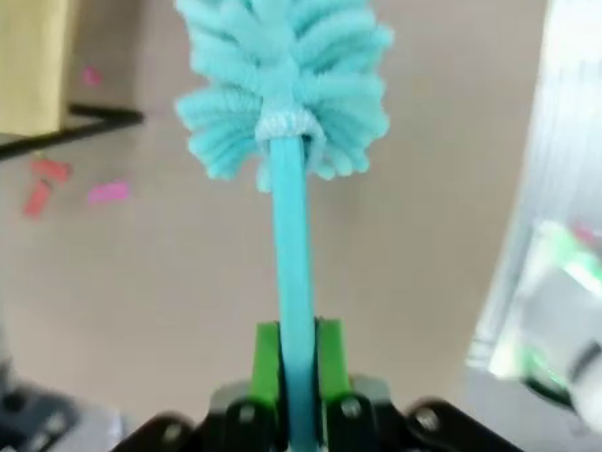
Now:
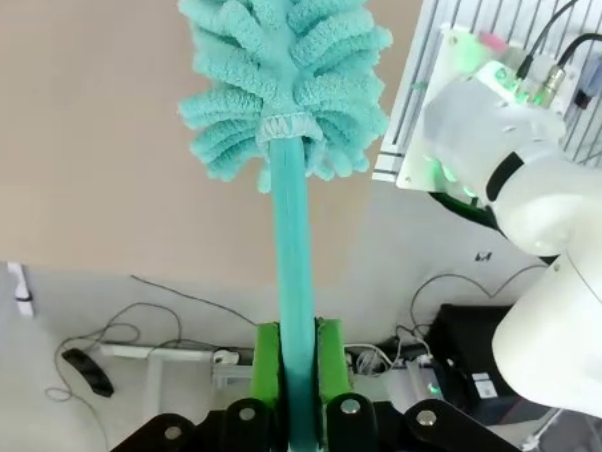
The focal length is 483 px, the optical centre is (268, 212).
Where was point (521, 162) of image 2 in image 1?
[600, 349]
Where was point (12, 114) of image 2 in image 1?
[144, 288]
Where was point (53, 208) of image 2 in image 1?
[171, 373]
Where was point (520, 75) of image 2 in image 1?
out of view
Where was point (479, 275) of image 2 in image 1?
[573, 449]
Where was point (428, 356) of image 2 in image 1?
out of view
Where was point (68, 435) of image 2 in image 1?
out of view
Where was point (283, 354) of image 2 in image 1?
on the gripper
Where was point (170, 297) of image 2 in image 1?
out of view
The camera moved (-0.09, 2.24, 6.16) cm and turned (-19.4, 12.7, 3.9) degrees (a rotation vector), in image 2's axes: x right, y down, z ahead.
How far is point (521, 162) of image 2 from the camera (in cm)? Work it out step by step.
Same point in image 1: (600, 349)
Lens distortion: too large to triangulate
Depth ~ 43.5 cm
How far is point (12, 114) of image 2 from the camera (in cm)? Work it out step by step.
Same point in image 1: (144, 288)
Lens distortion: too large to triangulate
Depth ~ 43.4 cm
